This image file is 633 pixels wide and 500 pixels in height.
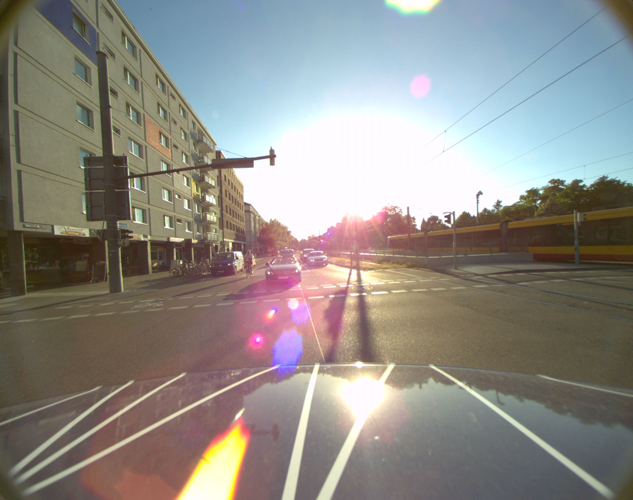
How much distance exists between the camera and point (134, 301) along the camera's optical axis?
363 inches

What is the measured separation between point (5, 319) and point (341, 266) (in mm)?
17294

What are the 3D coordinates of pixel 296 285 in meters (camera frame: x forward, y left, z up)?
(10.97, 1.07, -1.61)

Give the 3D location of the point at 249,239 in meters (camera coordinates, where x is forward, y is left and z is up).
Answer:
(74.01, 22.59, 4.42)

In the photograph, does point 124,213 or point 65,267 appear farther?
point 65,267

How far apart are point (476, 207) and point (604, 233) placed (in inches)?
1511

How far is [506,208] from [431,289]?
3186 inches

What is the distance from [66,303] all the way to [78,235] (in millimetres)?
6010

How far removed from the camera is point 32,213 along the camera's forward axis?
10957 mm

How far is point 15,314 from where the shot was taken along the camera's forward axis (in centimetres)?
805

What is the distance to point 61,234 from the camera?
1230cm

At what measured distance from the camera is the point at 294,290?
9422 millimetres

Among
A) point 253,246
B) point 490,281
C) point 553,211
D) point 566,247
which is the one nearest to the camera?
point 490,281

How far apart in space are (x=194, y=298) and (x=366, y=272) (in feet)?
33.3

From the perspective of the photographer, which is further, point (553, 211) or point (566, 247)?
point (553, 211)

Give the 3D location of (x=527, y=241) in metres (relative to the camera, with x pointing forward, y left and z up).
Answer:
(16.26, -15.35, 0.77)

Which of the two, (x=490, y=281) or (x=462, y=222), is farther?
(x=462, y=222)

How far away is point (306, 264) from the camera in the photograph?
26778 millimetres

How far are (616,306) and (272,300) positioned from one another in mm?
9219

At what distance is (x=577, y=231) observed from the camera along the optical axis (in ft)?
44.2

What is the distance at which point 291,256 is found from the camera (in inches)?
1155

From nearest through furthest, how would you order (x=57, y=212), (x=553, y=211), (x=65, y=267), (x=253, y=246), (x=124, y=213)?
1. (x=124, y=213)
2. (x=57, y=212)
3. (x=65, y=267)
4. (x=553, y=211)
5. (x=253, y=246)

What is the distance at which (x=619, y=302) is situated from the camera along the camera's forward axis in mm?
5692
